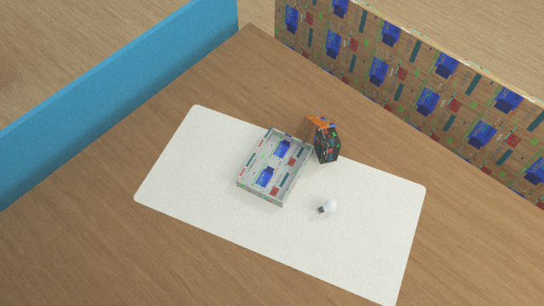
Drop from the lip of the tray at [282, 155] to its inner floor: 2.5cm
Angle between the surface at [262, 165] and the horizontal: 0°
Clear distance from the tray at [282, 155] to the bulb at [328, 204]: 7.9cm
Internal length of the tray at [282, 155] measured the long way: 18.1cm
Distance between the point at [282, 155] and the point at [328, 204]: 19.8cm
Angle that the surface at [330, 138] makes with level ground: 0°
